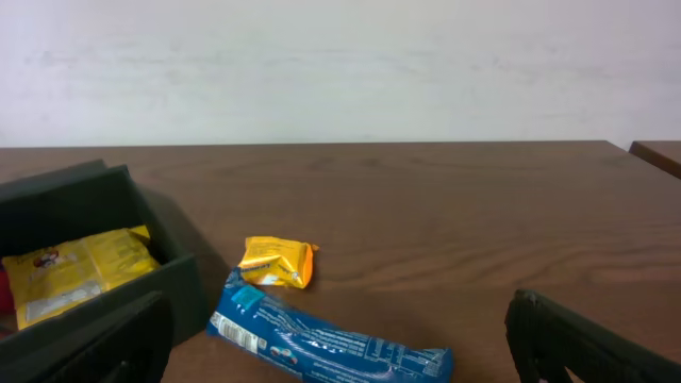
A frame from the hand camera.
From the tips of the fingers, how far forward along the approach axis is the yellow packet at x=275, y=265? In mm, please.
180mm.
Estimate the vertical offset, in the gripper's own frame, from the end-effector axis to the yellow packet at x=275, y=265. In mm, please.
Down: 118mm.
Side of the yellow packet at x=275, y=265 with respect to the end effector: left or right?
Left.
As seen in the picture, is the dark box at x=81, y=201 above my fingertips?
Yes.
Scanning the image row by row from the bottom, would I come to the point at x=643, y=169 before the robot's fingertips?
No.
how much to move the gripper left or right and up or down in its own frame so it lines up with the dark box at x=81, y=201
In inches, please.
Left: 10.0in / down: 3.1in.
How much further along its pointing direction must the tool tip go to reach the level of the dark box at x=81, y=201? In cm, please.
23.0cm.
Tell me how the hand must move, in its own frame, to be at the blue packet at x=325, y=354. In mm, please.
Left: 8mm / down: 118mm / forward: 86mm.
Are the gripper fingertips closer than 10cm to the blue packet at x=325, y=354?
No.
